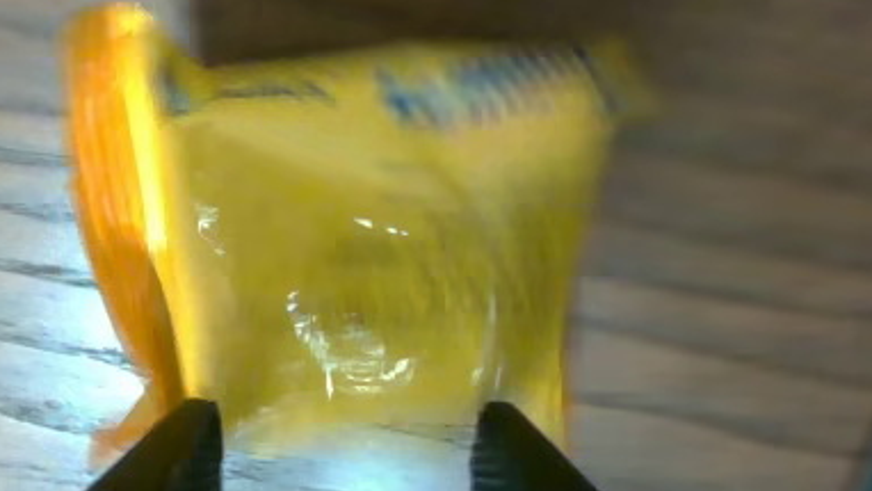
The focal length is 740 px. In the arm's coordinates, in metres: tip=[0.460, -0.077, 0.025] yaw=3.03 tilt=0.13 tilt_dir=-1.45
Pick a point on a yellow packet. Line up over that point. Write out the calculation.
Yellow packet: at (332, 199)
Going straight down, the gripper lands at: (339, 344)
Offset right in the image: about -0.001 m
Offset up in the image: about 0.024 m
Image right, in the arm's axes = (cos(yaw), sin(yaw)) = (cos(3.03), sin(3.03)) = (-0.994, 0.111)
Image up, in the arm's axes = (-sin(yaw), cos(yaw)) = (-0.111, -0.994)
Move = offset right * image right + offset up * image up = -0.001 * (-0.994, 0.111) + 0.024 * (-0.111, -0.994) = (-0.002, -0.024) m
Target = tip + move = (0.460, -0.077) + (-0.002, -0.024) = (0.458, -0.101) m
Distance to move = sqrt((-0.002)^2 + (-0.024)^2) = 0.024 m
Lined up before moving (within 0.02 m)? 0.024 >= 0.02, so no
